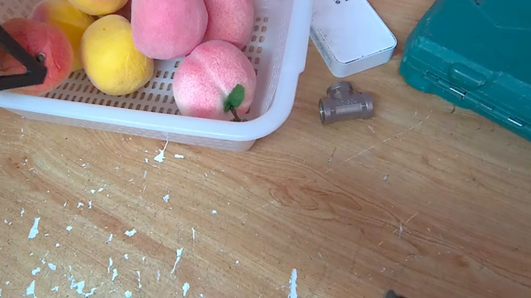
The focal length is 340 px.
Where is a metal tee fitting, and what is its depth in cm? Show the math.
Location: (345, 101)
Edge pixels: (318, 104), (373, 97)
Span in the image = sqrt((373 - 318)**2 + (104 - 97)**2) = 55 px
Actual span ~ 5.2 cm
Depth = focal length * actual span / span in the image = 340 * 5.2 / 55 = 32.1 cm
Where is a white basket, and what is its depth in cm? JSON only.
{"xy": [301, 38], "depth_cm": 27.6}
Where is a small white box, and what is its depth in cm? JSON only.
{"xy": [352, 31], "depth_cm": 37.3}
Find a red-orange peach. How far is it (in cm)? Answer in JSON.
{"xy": [54, 48], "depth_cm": 31.4}
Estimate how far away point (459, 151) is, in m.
0.315
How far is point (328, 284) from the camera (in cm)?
27.7
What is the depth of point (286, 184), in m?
0.323
